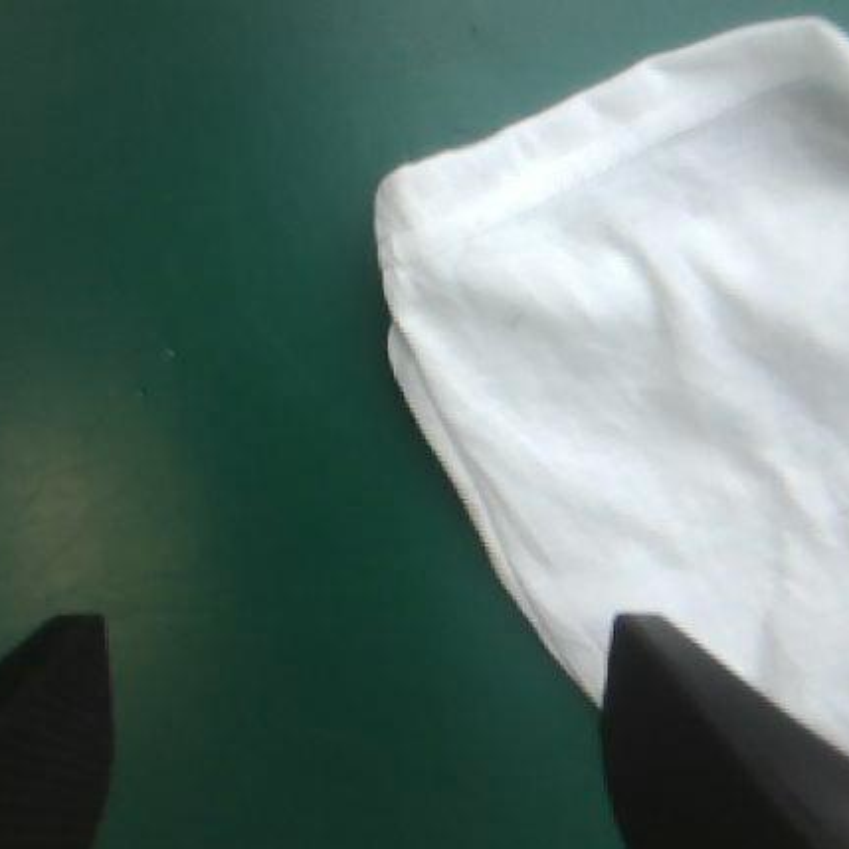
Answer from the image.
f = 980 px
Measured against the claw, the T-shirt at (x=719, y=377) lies right.
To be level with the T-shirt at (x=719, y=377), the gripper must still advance 0.119 meters.
